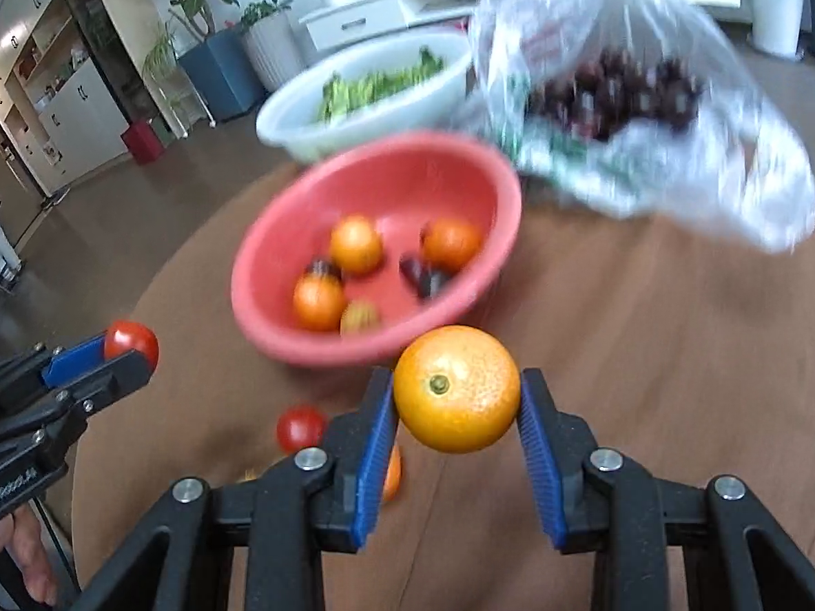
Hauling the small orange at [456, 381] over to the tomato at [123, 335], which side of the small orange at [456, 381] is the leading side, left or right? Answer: left
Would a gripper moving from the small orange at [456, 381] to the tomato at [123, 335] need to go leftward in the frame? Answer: yes
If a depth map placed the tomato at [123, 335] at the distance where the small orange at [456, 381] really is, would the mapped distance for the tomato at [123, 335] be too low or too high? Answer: too low
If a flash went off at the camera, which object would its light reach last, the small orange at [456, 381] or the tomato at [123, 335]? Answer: the tomato
